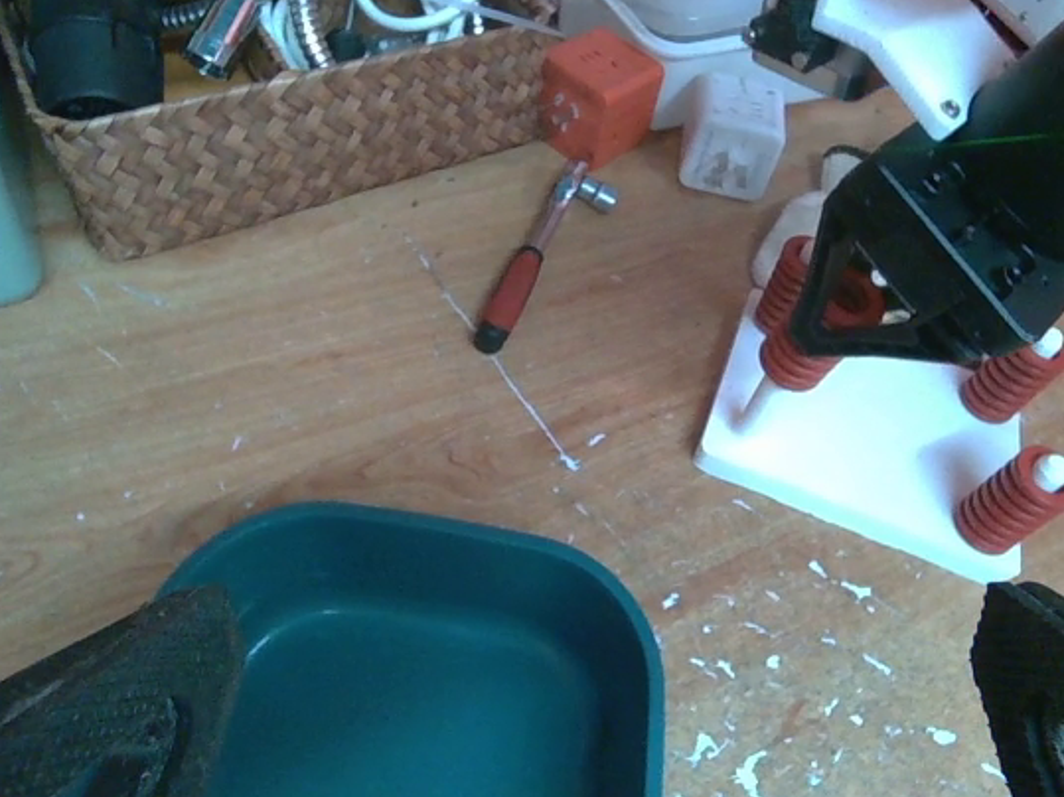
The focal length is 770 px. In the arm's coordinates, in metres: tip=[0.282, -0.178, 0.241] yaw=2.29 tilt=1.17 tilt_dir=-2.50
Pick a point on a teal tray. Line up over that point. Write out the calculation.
Teal tray: pixel (429, 657)
Where the gripper would land: below the picture
Error right in the picture ≈ -0.031 m
Error up in the picture ≈ 0.069 m
Picture right, in the arm's axes = (cos(yaw), sin(yaw)) = (cos(2.29), sin(2.29)) = (-0.659, 0.752)
Picture up, in the arm's axes = (-sin(yaw), cos(yaw)) = (-0.752, -0.659)
Move = error right × picture right + error up × picture up = -0.031 × (-0.659, 0.752) + 0.069 × (-0.752, -0.659) = (-0.031, -0.069) m
New position = tip + move = (0.282, -0.178) + (-0.031, -0.069) = (0.251, -0.247) m
Distance to move = √((-0.031)² + (-0.069)²) = 0.076 m
Lined up to begin with (within 0.02 m)? 0.076 ≥ 0.02, so no
